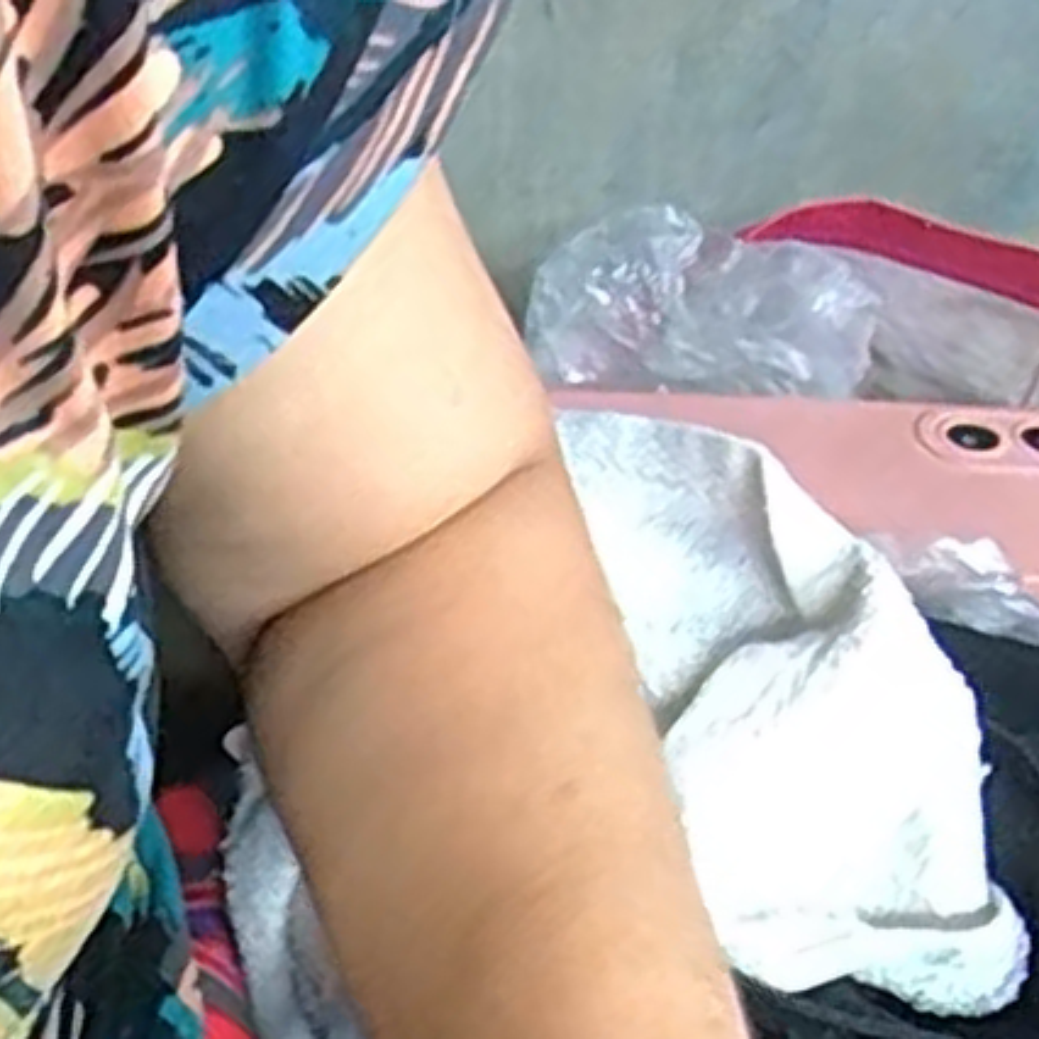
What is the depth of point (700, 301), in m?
0.436
